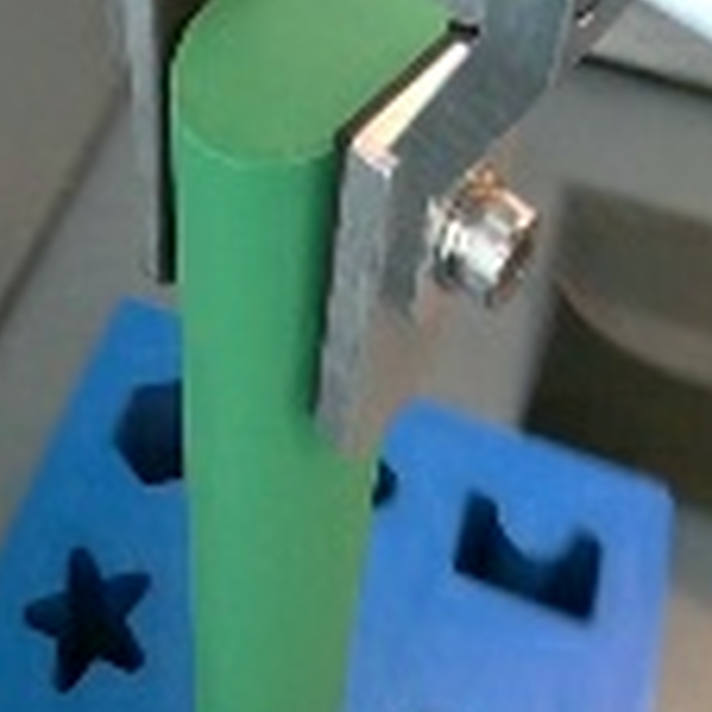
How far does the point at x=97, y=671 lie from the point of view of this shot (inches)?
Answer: ~12.7 inches
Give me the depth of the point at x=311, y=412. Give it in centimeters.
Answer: ~15.0 centimeters
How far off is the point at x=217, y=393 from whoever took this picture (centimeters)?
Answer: ~14.8 centimeters
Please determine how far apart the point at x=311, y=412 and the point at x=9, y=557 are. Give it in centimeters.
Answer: ~23.0 centimeters
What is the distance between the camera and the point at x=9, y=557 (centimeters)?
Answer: ~34.2 centimeters
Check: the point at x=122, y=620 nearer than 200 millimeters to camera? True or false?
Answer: false
